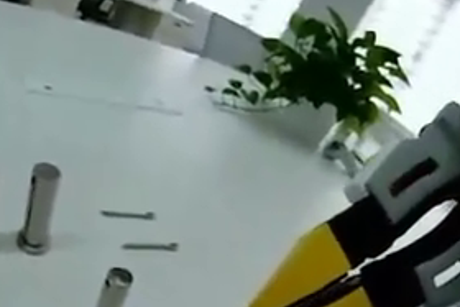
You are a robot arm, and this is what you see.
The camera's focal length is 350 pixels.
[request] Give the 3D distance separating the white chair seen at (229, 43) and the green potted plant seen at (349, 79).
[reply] 77.8 centimeters
